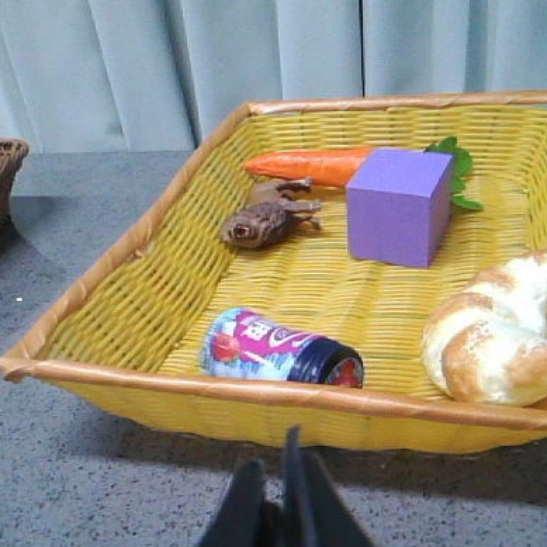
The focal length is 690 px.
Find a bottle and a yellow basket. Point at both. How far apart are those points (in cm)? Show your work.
Bottle: at (279, 350), depth ~ 34.7 cm
Yellow basket: at (314, 401), depth ~ 29.6 cm
Offset across the image ~ 2.4 cm
Depth offset = 34.7 - 29.6 = 5.1 cm
Distance = sqrt(offset across the image**2 + depth offset**2) = sqrt(2.4**2 + 5.1**2) = 5.6 cm
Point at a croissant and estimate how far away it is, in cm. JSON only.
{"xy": [504, 331], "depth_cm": 32.8}
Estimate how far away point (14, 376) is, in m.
0.334
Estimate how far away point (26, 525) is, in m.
0.339
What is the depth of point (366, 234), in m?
0.494
